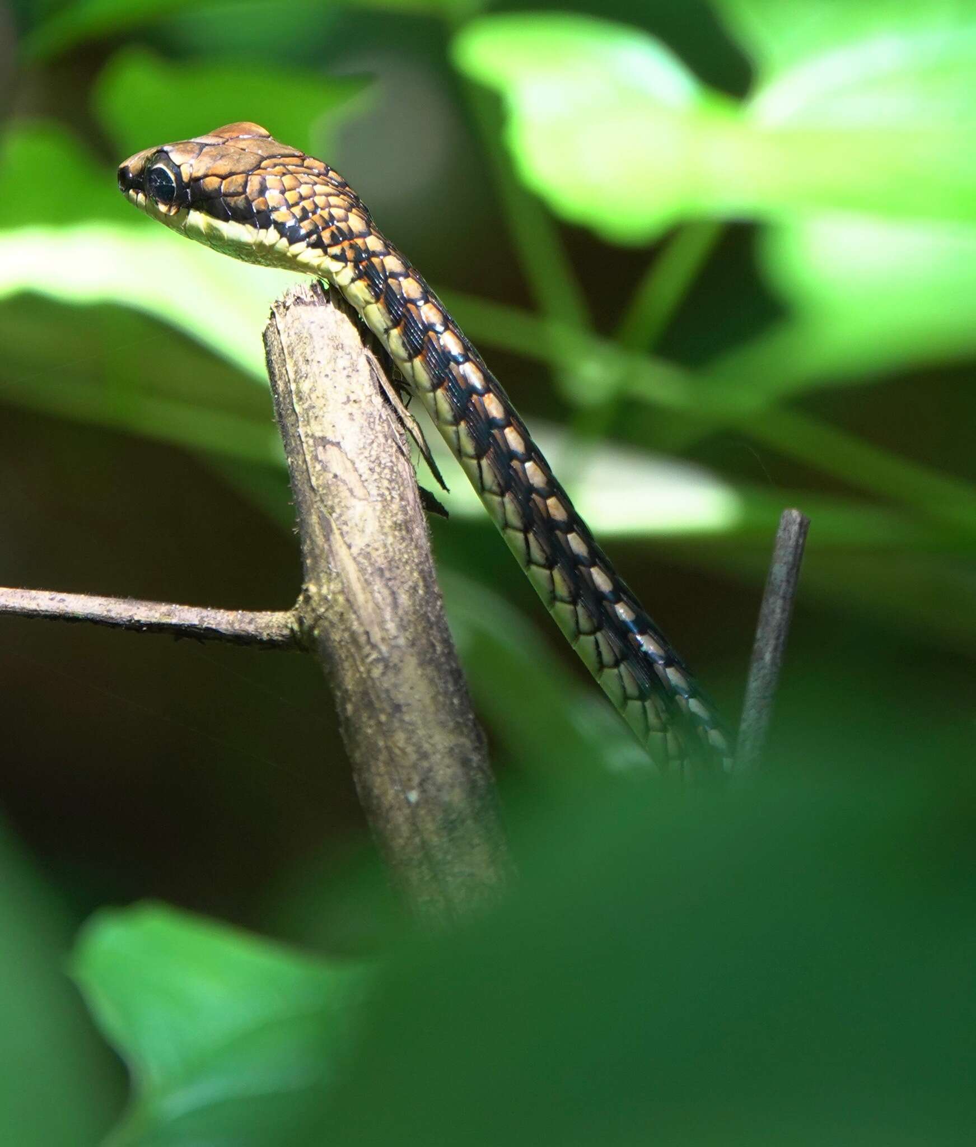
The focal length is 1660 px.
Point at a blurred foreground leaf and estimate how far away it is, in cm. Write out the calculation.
Location: (213, 1024)
Edge pixels: (76, 956), (328, 1084)
Size in pixels = sqrt((328 - 76)**2 + (1084 - 956)**2) = 283 px
True size ~ 2.9 cm
Depth = focal length * true size / size in pixels = 1660 * 2.9 / 283 = 17.0 cm
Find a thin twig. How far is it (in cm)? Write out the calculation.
Location: (379, 610)
Edge pixels: (297, 289), (458, 913)
Size in pixels = sqrt((458 - 297)**2 + (913 - 289)**2) = 644 px
True size ~ 4.9 cm
Depth = focal length * true size / size in pixels = 1660 * 4.9 / 644 = 12.6 cm
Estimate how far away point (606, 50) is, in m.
0.208
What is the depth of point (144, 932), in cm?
18.2
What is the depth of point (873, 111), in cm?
19.6
